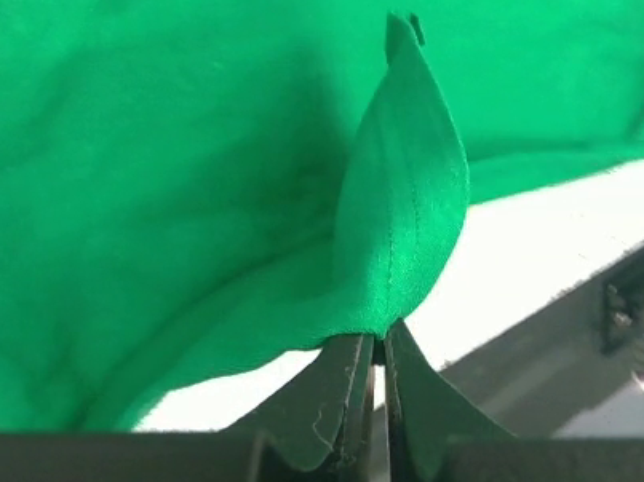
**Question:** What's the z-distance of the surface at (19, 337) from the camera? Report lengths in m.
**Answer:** 0.232 metres

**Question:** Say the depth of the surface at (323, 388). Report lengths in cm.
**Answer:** 9.4 centimetres

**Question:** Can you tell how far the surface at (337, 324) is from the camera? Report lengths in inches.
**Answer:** 5.3 inches

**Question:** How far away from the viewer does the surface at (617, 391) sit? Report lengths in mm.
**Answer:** 522 millimetres

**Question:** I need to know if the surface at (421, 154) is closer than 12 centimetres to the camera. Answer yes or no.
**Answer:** no

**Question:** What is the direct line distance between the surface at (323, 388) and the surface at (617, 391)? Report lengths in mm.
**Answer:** 511 millimetres

